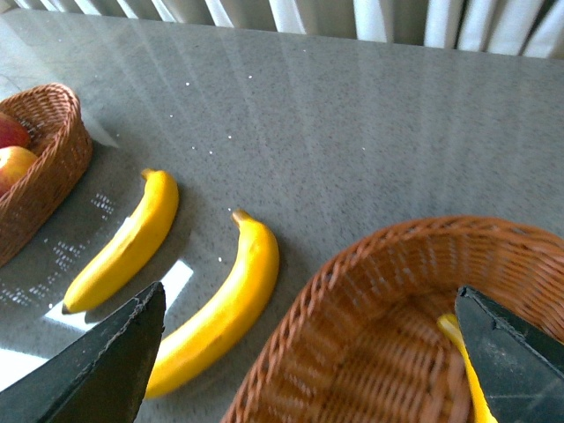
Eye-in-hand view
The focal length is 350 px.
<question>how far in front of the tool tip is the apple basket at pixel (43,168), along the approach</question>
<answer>30.2 centimetres</answer>
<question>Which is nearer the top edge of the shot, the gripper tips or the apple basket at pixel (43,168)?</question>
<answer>The apple basket at pixel (43,168)</answer>
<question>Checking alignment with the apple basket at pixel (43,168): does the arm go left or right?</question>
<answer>Left</answer>
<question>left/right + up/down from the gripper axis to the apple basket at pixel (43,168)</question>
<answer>Left 28.8 centimetres / down 8.6 centimetres</answer>
